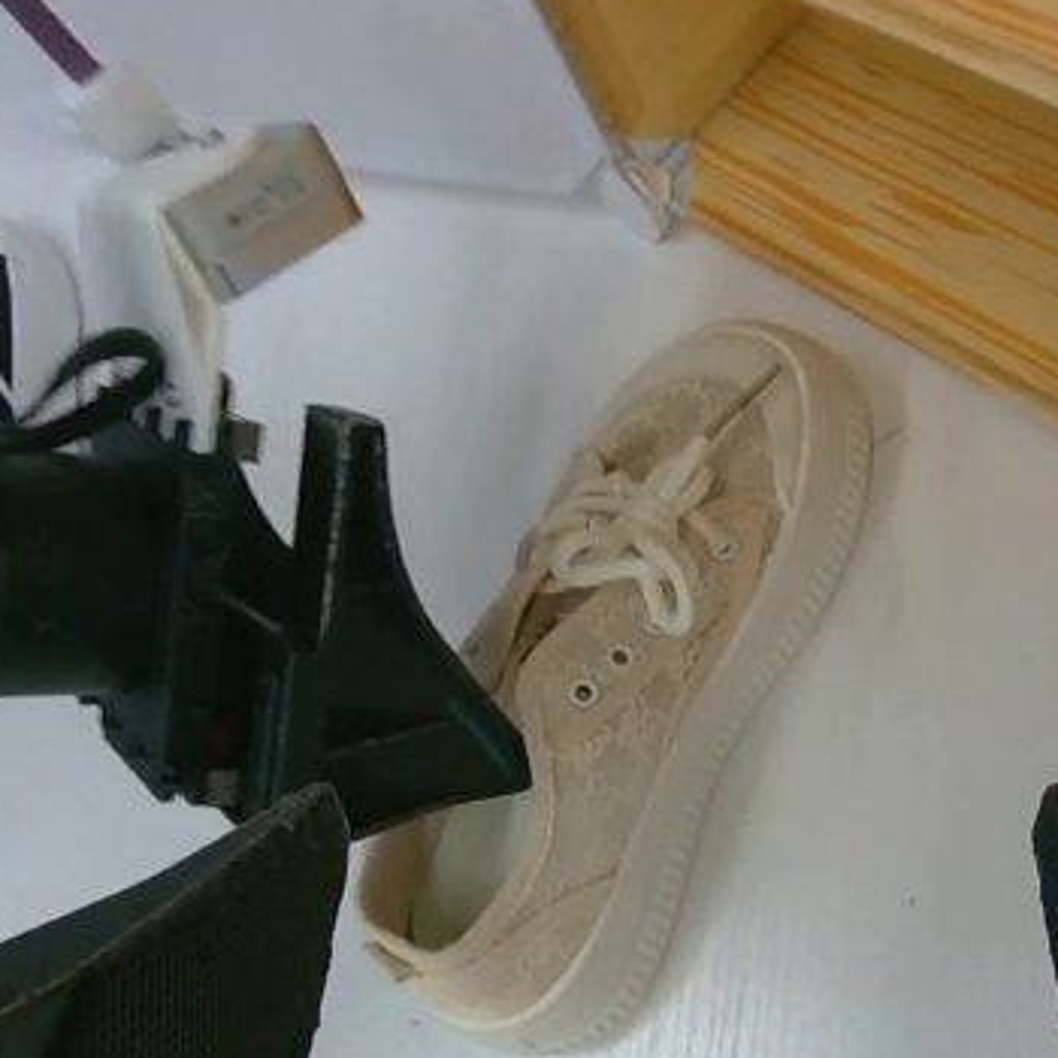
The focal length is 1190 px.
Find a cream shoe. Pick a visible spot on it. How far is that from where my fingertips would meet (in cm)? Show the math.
Where the fingertips would meet: pixel (683, 810), depth ≈ 14.9 cm
Cream shoe: pixel (648, 675), depth ≈ 34.3 cm
Ahead = object depth − fingertip depth = 34.3 − 14.9 = 19.4 cm
Right of the fingertips ≈ -1.3 cm
Down from the fingertips ≈ -1.2 cm
Straight-line distance = √(ahead² + right² + down²) = √(19.4² + (-1.3)² + (-1.2)²) = 19.5 cm
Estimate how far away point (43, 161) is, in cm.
63.8
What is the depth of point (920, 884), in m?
0.35
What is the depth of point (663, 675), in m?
0.34
